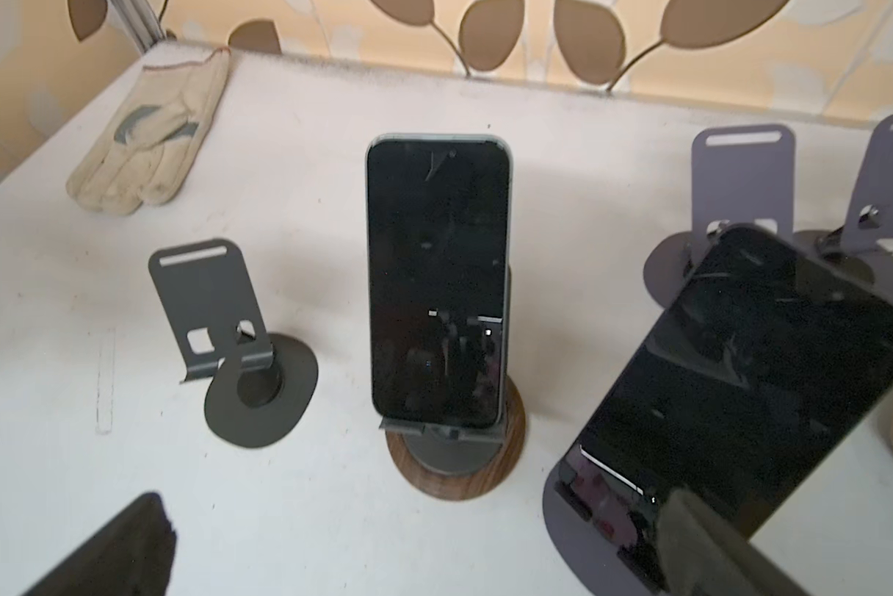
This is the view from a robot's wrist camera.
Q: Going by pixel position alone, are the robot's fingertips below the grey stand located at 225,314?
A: yes
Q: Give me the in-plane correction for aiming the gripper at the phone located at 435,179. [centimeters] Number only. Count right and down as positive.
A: (1.0, -0.9)
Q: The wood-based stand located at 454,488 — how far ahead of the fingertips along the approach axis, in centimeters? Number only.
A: 14.9
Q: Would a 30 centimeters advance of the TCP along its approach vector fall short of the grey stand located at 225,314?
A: no
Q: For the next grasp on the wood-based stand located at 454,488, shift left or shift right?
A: right
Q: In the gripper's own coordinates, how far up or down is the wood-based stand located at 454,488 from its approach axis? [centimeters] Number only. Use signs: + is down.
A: 17.6
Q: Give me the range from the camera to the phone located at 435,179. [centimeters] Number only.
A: 23.4
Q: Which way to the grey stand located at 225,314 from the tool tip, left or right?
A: left
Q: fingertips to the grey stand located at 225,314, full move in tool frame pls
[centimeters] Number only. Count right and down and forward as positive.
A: (-12.1, 9.2, 20.1)
